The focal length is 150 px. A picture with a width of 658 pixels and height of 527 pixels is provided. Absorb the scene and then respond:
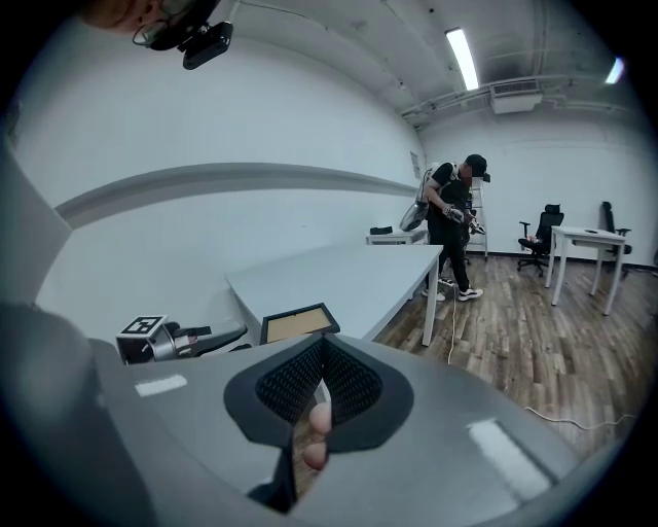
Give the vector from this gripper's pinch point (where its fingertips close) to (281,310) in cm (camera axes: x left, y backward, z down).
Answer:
(11.1, -27.1, 7.8)

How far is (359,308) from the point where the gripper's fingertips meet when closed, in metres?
0.255

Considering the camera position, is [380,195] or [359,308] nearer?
[359,308]

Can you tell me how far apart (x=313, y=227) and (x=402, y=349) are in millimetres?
1214

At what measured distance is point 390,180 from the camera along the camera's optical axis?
6.153ft

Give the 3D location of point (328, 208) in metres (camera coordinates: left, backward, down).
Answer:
(-0.009, -1.475, -0.497)

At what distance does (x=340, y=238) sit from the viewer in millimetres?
1596

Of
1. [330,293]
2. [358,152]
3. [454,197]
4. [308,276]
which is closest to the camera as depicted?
[330,293]

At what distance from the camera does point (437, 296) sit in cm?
145.5

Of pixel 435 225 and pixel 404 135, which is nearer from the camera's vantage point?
pixel 435 225

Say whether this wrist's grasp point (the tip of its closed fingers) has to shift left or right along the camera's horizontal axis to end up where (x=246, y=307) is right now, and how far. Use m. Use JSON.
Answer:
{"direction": "left", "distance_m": 0.241}

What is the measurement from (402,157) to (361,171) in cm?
125.2

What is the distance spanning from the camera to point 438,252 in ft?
2.250

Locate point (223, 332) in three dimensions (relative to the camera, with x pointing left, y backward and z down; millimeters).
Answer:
(148, -184, 105)

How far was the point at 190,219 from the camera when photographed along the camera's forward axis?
0.800m

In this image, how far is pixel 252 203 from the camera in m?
1.048

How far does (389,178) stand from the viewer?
185.1cm

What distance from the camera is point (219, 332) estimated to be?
0.598 ft

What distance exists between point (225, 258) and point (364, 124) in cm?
210.7

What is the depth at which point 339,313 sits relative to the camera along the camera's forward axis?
13.09 inches

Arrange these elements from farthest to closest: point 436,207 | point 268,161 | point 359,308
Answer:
point 436,207
point 268,161
point 359,308

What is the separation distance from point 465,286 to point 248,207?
7.073ft

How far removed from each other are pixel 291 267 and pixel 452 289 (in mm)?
1853

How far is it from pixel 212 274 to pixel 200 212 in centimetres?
42.2

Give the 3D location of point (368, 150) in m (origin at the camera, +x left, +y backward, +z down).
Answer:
(-0.484, -1.583, -1.279)

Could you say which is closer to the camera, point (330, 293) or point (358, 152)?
point (330, 293)

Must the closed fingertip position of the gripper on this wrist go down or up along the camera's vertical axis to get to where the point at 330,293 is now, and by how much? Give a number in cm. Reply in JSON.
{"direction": "down", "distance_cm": 4.6}
